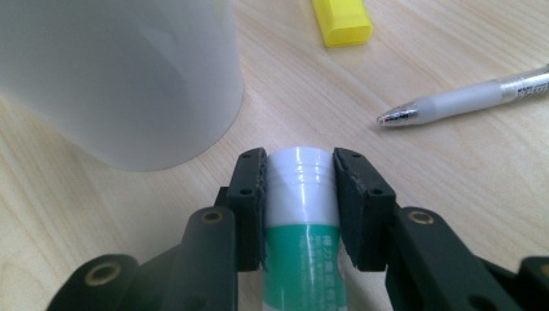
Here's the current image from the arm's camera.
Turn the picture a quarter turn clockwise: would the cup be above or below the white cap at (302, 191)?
above
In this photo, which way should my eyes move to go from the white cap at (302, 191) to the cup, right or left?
left
